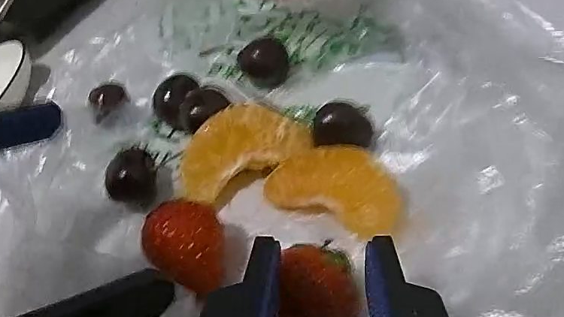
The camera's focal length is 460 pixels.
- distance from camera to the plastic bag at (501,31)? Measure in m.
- 0.154 m.
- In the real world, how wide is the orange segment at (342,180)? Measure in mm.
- 25 mm or so.
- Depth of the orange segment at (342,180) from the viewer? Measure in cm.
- 16.6 cm, roughly.
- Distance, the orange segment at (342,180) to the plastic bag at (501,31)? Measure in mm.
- About 79 mm apart.
